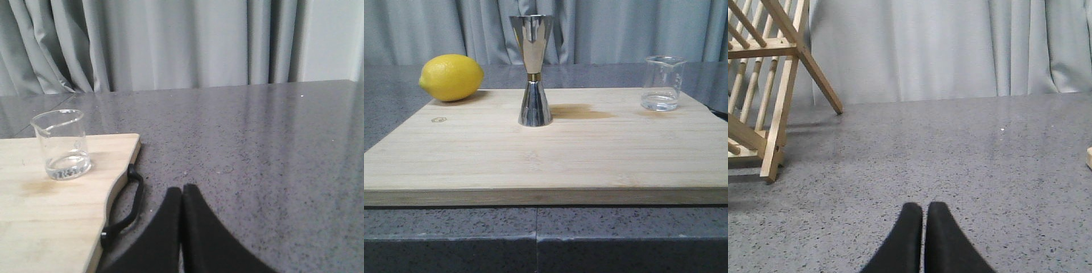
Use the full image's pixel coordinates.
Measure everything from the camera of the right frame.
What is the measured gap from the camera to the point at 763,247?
0.980 feet

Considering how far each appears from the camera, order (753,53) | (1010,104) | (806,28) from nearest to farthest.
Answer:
1. (753,53)
2. (1010,104)
3. (806,28)

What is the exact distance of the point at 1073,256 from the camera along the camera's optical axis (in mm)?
251

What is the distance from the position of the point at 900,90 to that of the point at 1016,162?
369 mm

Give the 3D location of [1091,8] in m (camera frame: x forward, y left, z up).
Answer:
(0.604, -0.317, 0.223)

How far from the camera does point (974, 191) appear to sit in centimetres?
35.0

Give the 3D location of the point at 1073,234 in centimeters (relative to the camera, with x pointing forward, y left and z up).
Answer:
(27.4, -12.8, -7.6)

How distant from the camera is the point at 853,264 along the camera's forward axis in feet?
0.87

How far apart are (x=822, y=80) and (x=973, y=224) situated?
367 mm

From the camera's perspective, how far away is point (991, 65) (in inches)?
26.89

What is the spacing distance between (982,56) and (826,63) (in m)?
0.31

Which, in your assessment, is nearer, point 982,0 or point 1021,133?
point 1021,133

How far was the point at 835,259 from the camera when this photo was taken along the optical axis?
0.28 metres

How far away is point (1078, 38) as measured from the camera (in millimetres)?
631

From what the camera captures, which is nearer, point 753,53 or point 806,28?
point 753,53

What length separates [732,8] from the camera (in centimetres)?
41.2

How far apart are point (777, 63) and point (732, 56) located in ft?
0.18
